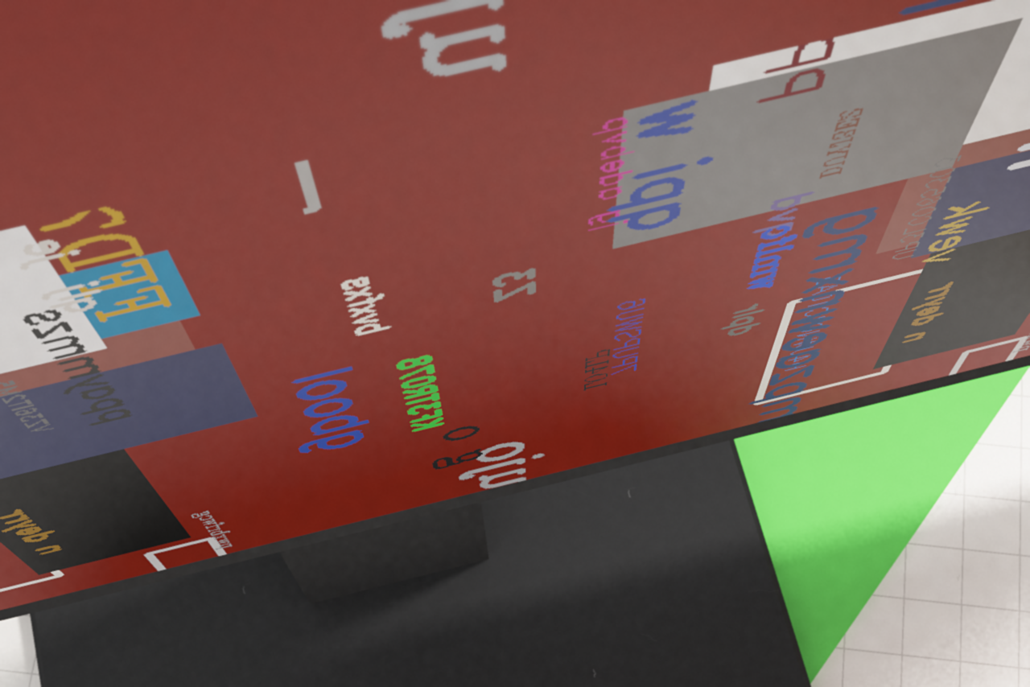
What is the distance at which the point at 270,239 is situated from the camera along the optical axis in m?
0.266

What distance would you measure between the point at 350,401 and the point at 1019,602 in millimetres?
271

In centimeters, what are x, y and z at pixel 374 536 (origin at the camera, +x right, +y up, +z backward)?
(-3.8, -5.2, -46.8)

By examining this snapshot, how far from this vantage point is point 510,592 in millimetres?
518

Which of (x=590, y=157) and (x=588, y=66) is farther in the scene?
(x=590, y=157)

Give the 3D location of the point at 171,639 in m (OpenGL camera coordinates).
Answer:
(-0.102, -0.088, -0.515)

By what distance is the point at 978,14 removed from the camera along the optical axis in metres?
0.255

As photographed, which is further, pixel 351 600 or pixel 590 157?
pixel 351 600

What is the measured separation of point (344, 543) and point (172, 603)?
0.080m

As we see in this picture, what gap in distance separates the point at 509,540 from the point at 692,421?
129 mm

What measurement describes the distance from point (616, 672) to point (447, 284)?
0.239 meters

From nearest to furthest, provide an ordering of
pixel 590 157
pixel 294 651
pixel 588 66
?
pixel 588 66
pixel 590 157
pixel 294 651

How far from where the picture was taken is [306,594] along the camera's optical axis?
506 mm

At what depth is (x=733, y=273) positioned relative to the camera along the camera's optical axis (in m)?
0.327

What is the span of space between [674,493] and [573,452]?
127 millimetres

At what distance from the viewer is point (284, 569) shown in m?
0.522

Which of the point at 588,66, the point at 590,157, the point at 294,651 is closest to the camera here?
the point at 588,66

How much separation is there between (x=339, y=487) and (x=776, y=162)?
5.70 inches

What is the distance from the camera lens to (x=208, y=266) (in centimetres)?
26.9

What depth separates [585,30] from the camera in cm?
23.2

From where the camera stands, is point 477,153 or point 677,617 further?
point 677,617

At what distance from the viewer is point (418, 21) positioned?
0.720 feet

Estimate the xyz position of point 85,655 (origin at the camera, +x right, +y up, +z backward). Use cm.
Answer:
(-12.7, -9.2, -51.4)
